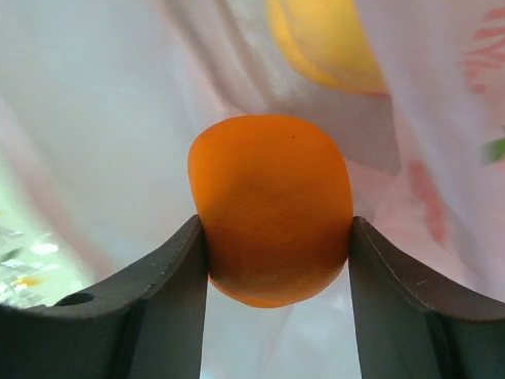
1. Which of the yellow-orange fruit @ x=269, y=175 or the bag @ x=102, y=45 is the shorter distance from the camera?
The yellow-orange fruit
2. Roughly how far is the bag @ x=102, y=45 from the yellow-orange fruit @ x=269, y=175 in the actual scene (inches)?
Approximately 5.7 inches
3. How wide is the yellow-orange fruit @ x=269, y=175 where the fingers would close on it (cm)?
Approximately 5.0 centimetres
